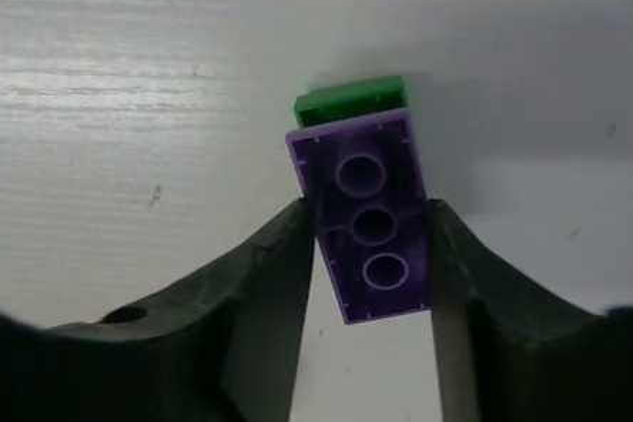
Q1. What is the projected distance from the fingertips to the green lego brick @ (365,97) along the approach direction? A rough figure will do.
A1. 3 cm.

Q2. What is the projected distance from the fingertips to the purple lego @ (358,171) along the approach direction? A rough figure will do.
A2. 1 cm.

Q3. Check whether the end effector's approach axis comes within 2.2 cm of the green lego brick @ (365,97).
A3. Yes.

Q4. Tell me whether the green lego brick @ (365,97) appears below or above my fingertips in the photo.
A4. Above.

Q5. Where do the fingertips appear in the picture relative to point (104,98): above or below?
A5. Below.

